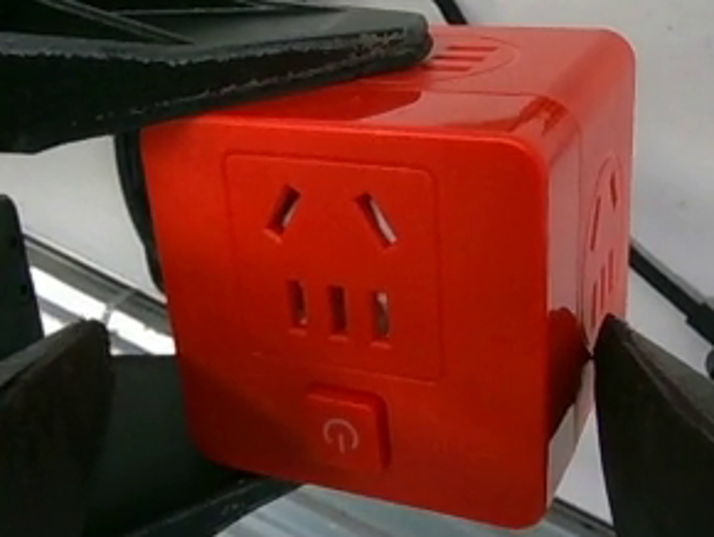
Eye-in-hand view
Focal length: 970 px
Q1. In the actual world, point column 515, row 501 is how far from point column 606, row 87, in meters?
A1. Around 0.060 m

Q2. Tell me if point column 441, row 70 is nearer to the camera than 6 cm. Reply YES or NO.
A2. NO

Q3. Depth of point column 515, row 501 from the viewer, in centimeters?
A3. Around 13.4 cm

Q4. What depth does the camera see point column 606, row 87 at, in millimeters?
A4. Around 138 mm

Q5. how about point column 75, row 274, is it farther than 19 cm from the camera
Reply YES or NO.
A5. YES

